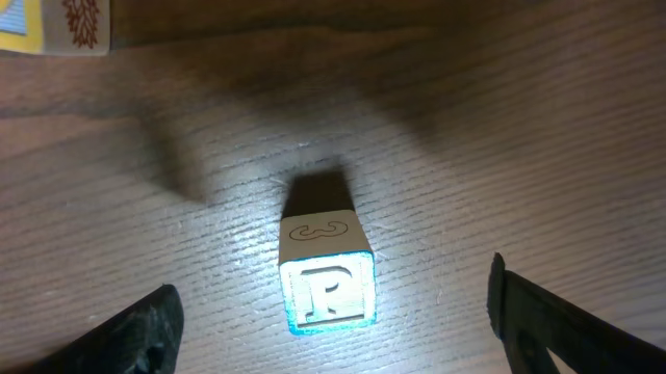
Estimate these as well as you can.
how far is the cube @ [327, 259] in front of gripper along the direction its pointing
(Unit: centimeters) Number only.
1.4
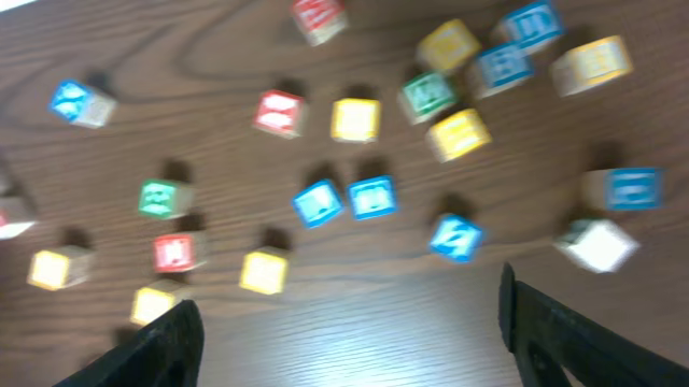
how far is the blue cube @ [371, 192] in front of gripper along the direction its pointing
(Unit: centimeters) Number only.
18.5
